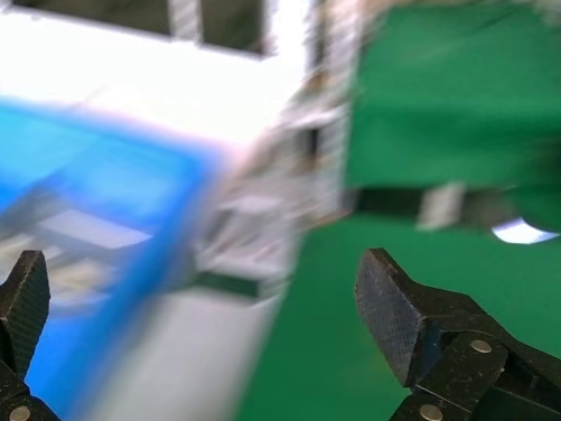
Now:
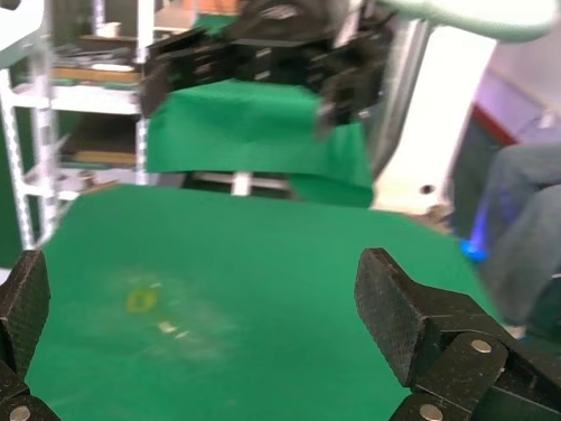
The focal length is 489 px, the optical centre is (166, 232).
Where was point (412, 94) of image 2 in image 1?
out of view
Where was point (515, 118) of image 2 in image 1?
out of view
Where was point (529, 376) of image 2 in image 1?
on the gripper
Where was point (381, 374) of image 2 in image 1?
out of view
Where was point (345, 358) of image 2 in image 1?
out of view
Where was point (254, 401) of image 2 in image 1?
out of view
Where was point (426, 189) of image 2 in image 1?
out of view
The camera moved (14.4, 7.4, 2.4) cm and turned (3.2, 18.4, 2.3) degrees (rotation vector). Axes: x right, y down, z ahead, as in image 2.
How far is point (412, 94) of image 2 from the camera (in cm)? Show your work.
In image 1: out of view, so can't triangulate
Estimated depth: about 156.5 cm
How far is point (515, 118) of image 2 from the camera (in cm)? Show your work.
In image 1: out of view, so can't triangulate
Estimated depth: about 296.5 cm
